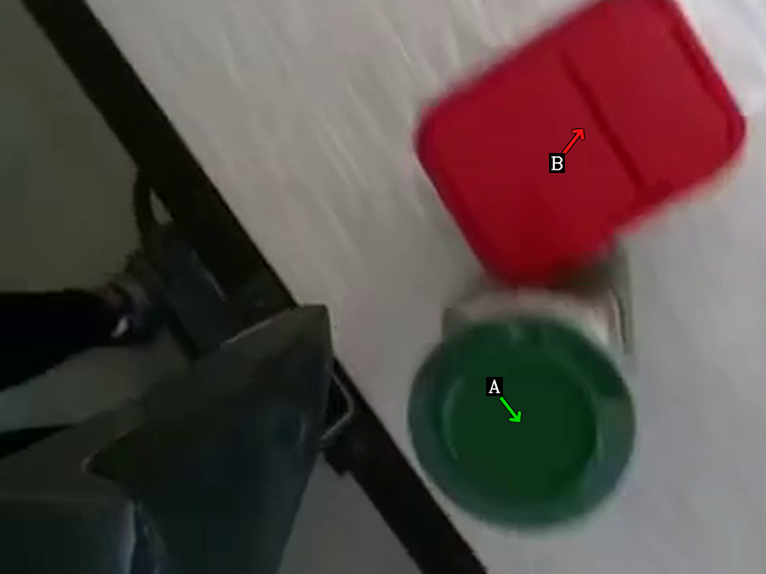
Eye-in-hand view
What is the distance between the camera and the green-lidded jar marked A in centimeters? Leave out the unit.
14.6
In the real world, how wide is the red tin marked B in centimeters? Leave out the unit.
4.7
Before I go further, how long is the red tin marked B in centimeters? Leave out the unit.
6.9
